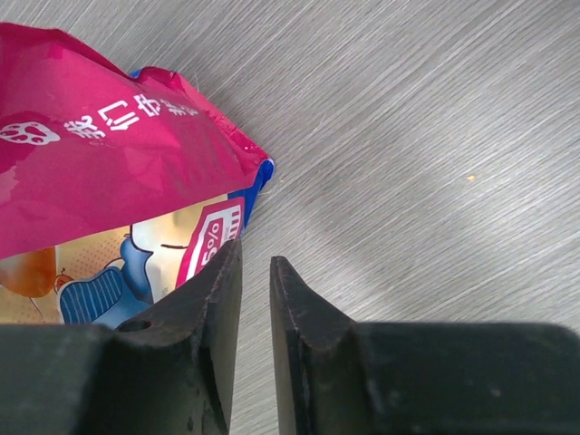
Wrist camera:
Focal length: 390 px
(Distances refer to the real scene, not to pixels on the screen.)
* **the spot at pixel (120, 27) to the spot at pixel (87, 116) dist:** 17 cm
* **more remote of the spot at pixel (204, 213) and the spot at pixel (87, 116):** The spot at pixel (204, 213)
* **the spot at pixel (477, 103) distance from lens:** 26 cm
* **camera-to-spot at pixel (164, 76) distance:** 27 cm
* **depth of the spot at pixel (120, 27):** 31 cm
* **the spot at pixel (77, 101) camera range:** 18 cm
* **true distance the spot at pixel (477, 103) to the spot at pixel (445, 264):** 11 cm
* **the spot at pixel (445, 264) depth estimate:** 28 cm
